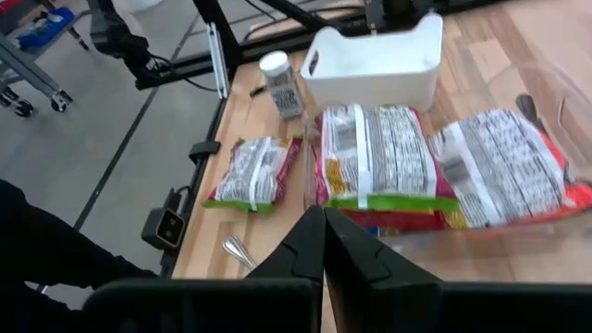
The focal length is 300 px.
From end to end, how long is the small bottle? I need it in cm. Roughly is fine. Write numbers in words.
eleven centimetres
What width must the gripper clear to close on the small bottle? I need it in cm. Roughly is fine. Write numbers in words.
five centimetres
